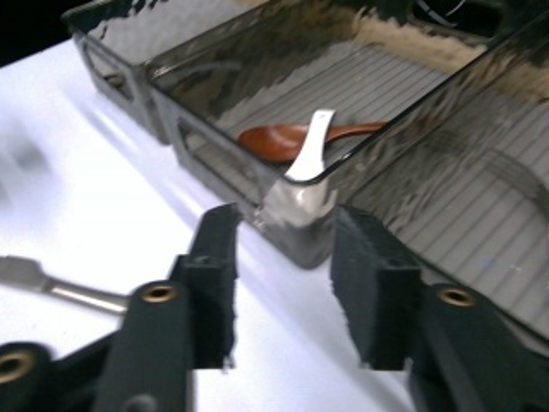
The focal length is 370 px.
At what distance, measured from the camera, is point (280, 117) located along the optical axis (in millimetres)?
331

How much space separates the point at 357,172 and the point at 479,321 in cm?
13.5

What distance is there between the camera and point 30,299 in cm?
22.8

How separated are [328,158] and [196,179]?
10.3 centimetres

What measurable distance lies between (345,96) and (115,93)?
0.697ft

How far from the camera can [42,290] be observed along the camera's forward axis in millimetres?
230

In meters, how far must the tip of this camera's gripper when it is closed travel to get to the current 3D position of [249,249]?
0.130

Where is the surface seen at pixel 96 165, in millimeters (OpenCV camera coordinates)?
(-154, -35, 312)

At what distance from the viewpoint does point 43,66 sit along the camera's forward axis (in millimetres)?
450

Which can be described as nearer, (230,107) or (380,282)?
(380,282)

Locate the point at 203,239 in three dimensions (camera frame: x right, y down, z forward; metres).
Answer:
(-0.016, 0.007, 0.081)

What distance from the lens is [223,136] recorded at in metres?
0.201

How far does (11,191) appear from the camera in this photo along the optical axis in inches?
11.85

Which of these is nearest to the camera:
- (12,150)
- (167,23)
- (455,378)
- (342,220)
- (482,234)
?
(455,378)

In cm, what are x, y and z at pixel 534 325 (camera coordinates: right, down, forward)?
(13.1, 6.0, 19.7)

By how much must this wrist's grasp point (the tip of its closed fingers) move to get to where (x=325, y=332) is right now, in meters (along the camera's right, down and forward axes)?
(0.026, 0.061, 0.089)

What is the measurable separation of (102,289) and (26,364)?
19.3 centimetres

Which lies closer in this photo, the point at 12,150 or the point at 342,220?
the point at 342,220

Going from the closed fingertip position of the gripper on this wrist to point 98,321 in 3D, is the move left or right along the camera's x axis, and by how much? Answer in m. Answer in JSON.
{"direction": "left", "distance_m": 0.106}

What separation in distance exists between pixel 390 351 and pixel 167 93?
208 mm

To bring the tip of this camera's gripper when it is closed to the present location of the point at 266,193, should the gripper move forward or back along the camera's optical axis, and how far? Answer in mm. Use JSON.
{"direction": "forward", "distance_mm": 88}

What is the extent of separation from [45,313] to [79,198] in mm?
99

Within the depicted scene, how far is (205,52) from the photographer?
11.34 inches

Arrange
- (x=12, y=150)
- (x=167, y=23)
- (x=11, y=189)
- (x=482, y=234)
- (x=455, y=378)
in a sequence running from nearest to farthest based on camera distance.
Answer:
(x=455, y=378) → (x=482, y=234) → (x=11, y=189) → (x=12, y=150) → (x=167, y=23)

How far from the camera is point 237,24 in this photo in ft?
0.978

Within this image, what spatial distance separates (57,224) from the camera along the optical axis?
0.271 m
